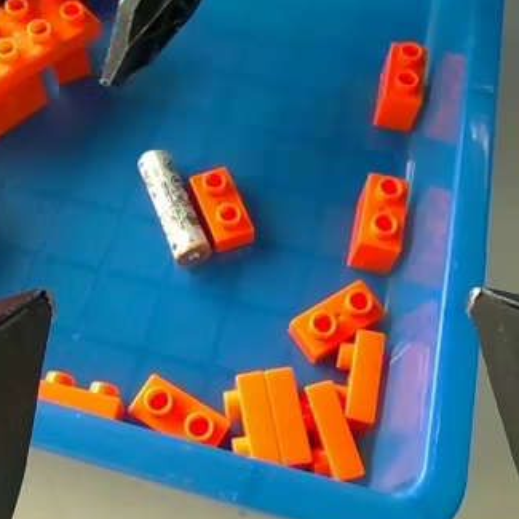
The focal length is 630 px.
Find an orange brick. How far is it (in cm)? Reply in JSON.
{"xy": [324, 326], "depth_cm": 20.3}
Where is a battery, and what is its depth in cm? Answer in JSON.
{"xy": [178, 217], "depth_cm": 21.8}
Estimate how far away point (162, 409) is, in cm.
19.0
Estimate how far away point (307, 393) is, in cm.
19.1
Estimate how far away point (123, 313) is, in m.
0.22
